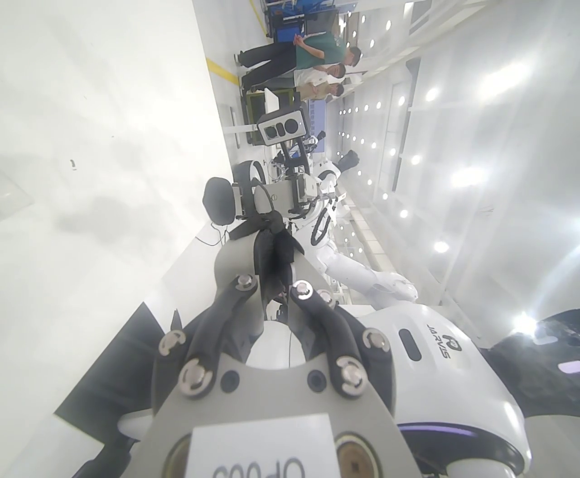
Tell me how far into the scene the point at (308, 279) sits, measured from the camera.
Close to 10.0 cm.
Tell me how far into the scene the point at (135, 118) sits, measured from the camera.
It's about 33.0 cm away.
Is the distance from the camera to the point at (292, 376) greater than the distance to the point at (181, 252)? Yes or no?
no
